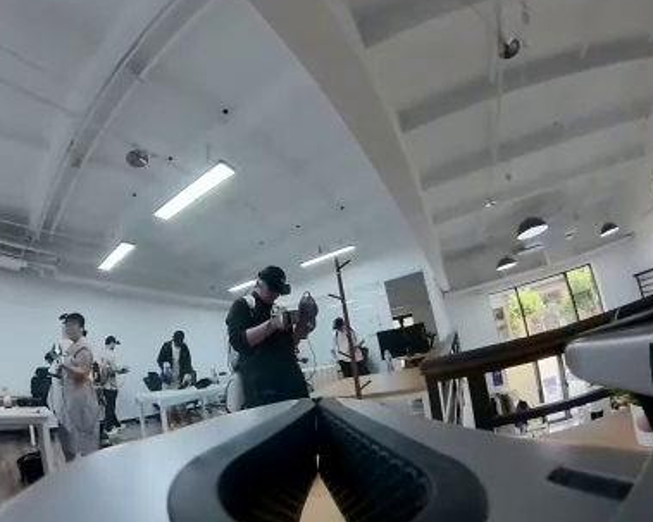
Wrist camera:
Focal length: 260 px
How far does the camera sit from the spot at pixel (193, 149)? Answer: 2997 millimetres.
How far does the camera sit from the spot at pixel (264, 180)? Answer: 3935 millimetres.
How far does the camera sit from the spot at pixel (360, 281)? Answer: 6001 millimetres.
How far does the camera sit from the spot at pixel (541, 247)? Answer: 5603 millimetres.
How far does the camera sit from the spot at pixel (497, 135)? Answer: 3410 millimetres.
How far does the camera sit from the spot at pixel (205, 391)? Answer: 3359 millimetres.
